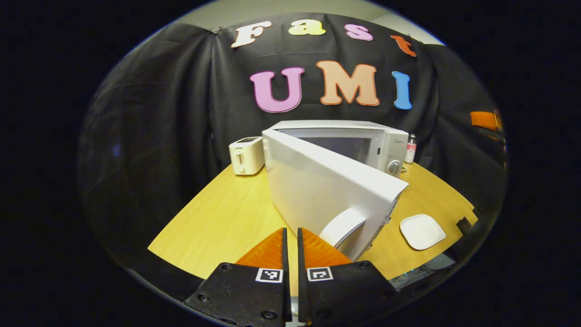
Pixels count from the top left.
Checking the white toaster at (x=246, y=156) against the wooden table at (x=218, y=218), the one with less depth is the wooden table.
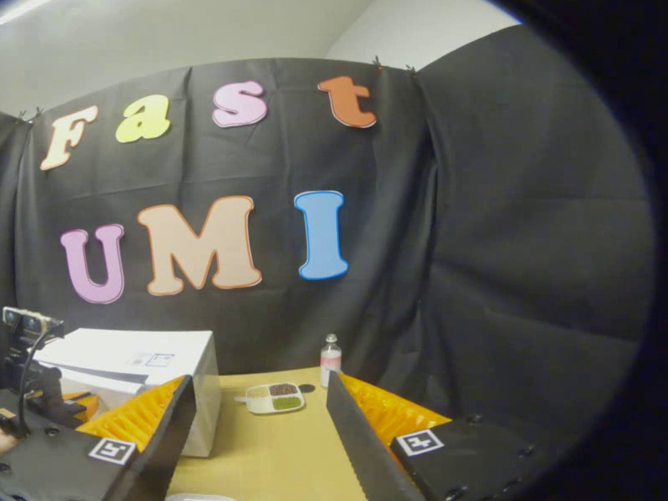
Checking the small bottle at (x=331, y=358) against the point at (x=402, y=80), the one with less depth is the small bottle at (x=331, y=358).
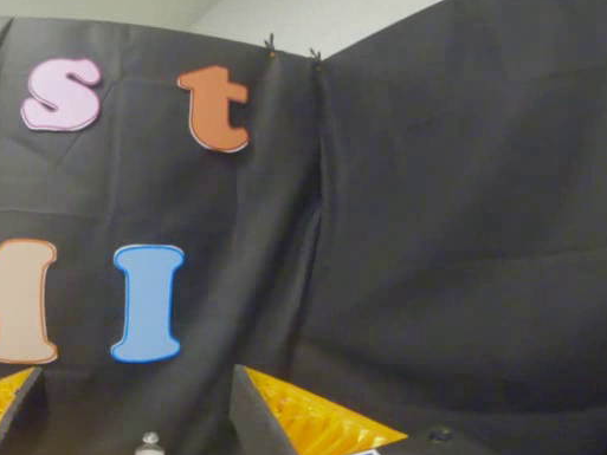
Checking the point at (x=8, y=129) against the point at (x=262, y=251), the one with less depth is the point at (x=8, y=129).
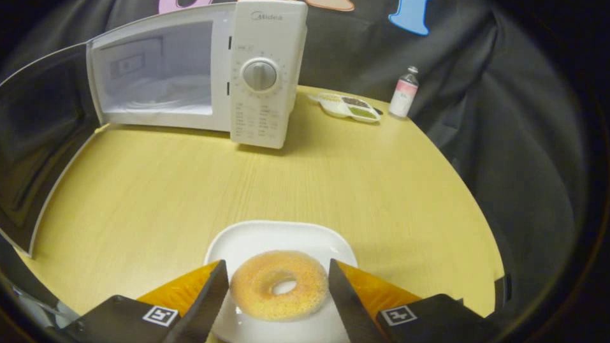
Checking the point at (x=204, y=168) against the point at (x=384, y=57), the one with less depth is the point at (x=204, y=168).
